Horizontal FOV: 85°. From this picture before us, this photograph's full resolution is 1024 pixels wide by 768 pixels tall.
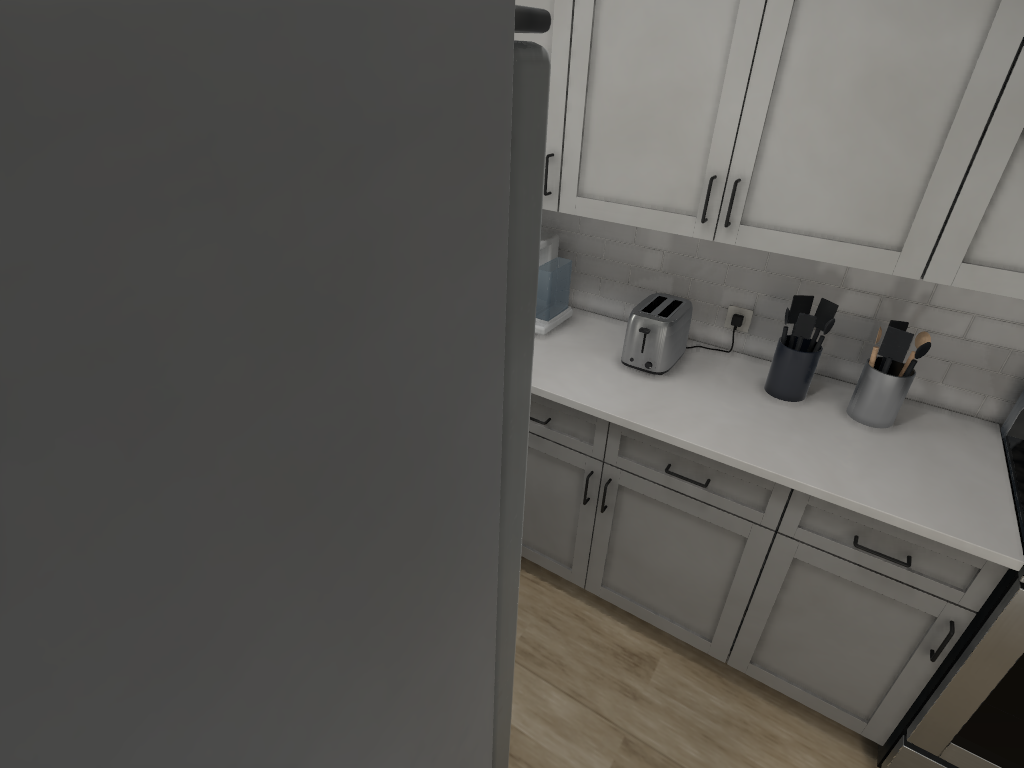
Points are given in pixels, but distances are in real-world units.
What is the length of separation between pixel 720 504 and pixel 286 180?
163.6 centimetres

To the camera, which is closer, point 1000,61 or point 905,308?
point 1000,61

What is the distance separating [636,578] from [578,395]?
2.294ft

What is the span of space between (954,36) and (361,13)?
152.3cm

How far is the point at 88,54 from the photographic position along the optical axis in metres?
0.108

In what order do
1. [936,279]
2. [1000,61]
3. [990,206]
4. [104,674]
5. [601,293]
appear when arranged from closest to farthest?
[104,674] → [1000,61] → [990,206] → [936,279] → [601,293]

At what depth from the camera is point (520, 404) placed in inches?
17.35

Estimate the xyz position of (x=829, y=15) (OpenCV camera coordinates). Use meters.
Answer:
(0.713, -0.828, 1.256)

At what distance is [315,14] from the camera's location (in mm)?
144

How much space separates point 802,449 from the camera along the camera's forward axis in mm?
1524

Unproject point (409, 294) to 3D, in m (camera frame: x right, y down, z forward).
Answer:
(-0.038, -0.033, 0.209)

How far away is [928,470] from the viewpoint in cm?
146.3

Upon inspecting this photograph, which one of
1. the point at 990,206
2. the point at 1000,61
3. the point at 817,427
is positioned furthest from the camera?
the point at 817,427

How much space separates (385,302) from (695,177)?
156.2cm

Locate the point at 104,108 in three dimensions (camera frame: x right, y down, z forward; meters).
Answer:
(-0.082, -0.056, 0.113)

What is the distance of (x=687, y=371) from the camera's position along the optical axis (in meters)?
1.879

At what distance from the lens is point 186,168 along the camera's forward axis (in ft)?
0.424

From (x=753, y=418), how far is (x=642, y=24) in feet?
3.683

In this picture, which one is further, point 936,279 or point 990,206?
point 936,279

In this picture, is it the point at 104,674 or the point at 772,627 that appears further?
the point at 772,627

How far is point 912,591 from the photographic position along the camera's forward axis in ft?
4.570

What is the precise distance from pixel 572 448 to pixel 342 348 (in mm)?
1666

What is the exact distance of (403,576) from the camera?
10.53 inches
